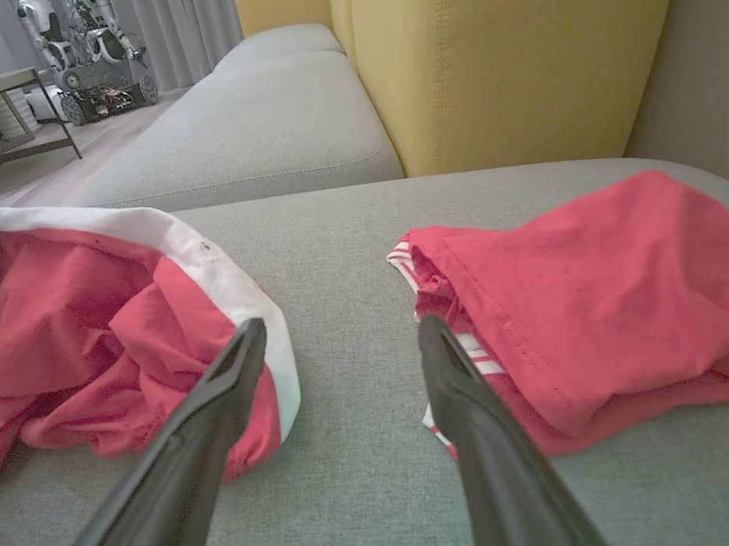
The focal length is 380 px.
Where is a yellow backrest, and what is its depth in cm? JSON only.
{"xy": [499, 66], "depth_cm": 46.5}
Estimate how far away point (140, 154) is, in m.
0.699
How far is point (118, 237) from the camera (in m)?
0.207
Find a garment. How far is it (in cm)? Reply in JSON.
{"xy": [72, 328], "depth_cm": 19.3}
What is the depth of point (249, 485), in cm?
18.5
